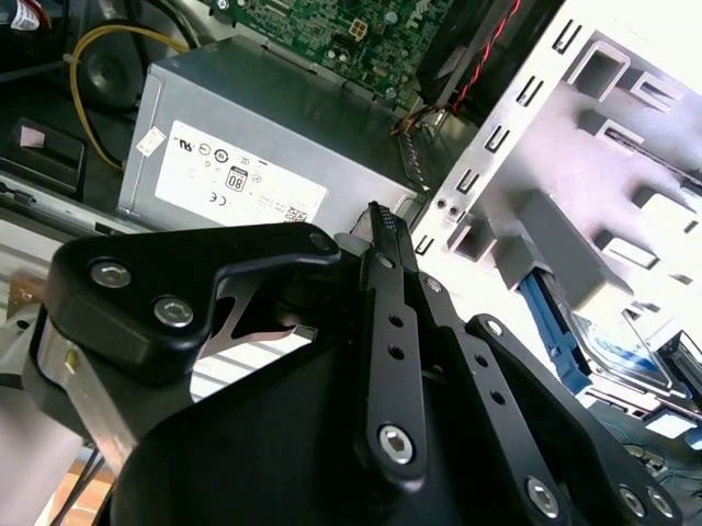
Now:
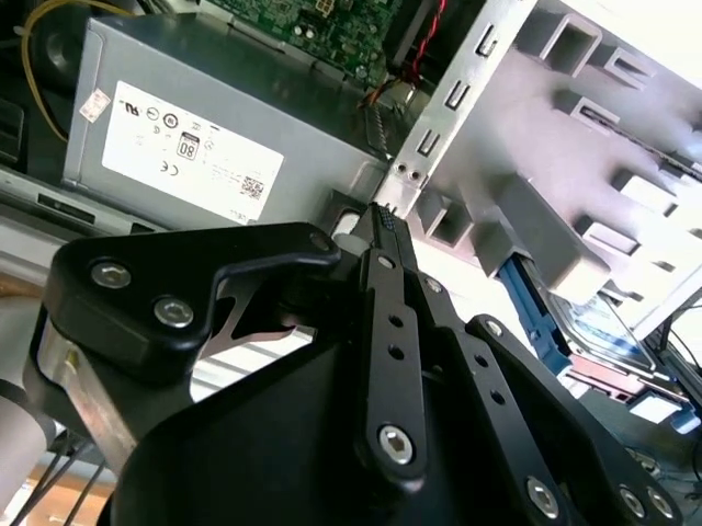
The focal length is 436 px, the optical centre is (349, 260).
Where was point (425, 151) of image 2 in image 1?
[463, 189]
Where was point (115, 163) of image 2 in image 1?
[167, 194]
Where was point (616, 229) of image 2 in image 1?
[636, 244]
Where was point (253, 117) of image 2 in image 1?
[300, 154]
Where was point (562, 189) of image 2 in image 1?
[583, 205]
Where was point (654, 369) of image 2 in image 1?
[670, 387]
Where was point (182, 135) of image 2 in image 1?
[231, 169]
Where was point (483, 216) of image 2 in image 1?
[504, 230]
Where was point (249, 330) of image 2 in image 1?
on the gripper
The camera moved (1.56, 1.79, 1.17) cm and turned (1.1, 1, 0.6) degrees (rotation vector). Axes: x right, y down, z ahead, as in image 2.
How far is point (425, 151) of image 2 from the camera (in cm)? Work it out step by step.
In image 1: (463, 189)
Lens distortion: small
Without the rotation = (463, 189) rotated by (-1.1, -1, -0.6) degrees = (454, 197)
Parallax in y = 197 − 151 = 46 px
Pixels from centre = 197 − 260 = -63 px
Depth = (focal length × move down − pixels from centre × move ahead) / parallax = (436 × 1.79 − (-63) × 1.17) / 46 = (780.44 − (-73.71)) / 46 = 854.15 / 46 = 18.6 cm
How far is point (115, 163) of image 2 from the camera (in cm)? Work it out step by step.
In image 1: (167, 194)
Lens distortion: small
Without the rotation = (167, 194) rotated by (-1.1, -1, -0.6) degrees = (158, 204)
Parallax in x = 158 − 115 = 43 px
Pixels from centre = 158 − 349 = -191 px
Depth = (focal length × move right − pixels from centre × move ahead) / parallax = (436 × 1.56 − (-191) × 1.17) / 43 = (680.16 − (-223.47)) / 43 = 903.63 / 43 = 21.0 cm
